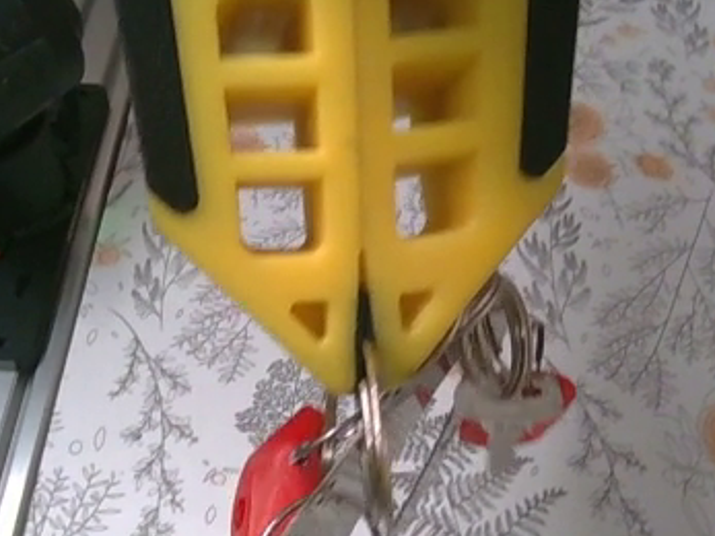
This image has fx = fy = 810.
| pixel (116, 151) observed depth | 46.8 cm |
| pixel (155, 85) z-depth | 8.9 cm |
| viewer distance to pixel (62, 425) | 35.7 cm |
